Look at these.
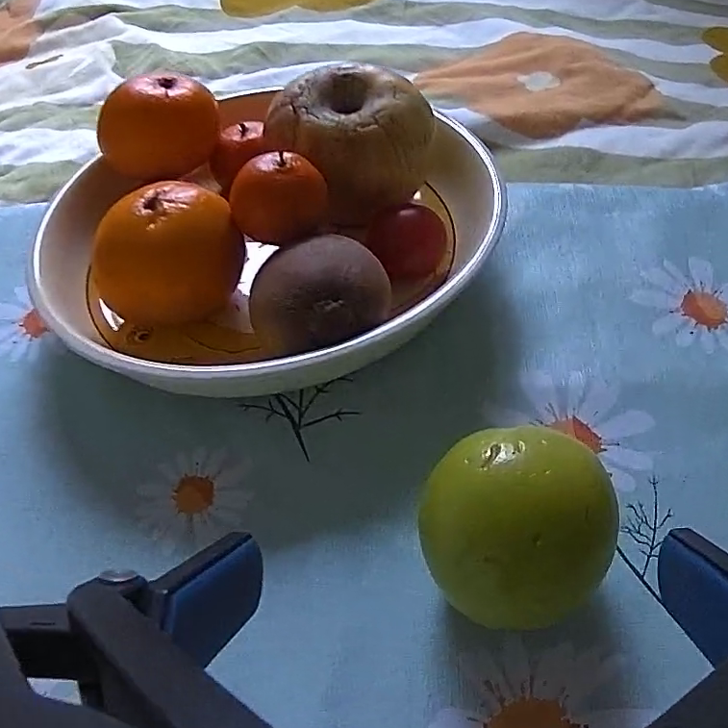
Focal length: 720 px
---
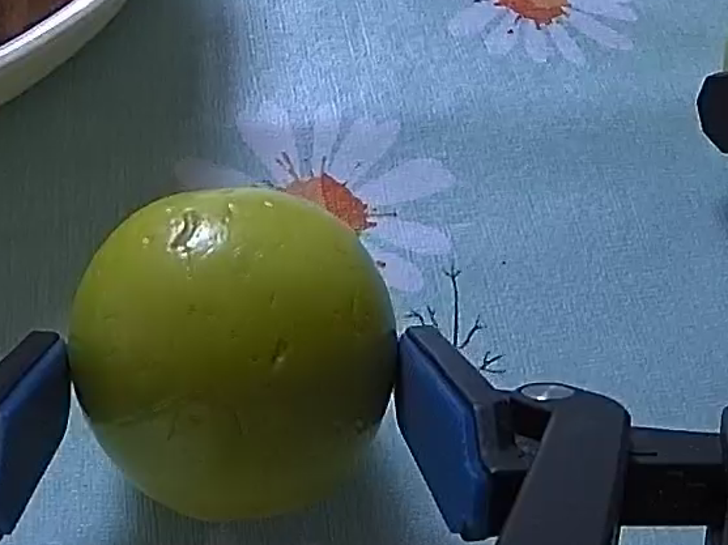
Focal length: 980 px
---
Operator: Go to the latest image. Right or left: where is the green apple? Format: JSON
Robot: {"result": "left"}
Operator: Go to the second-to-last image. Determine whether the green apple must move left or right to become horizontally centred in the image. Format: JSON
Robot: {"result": "left"}
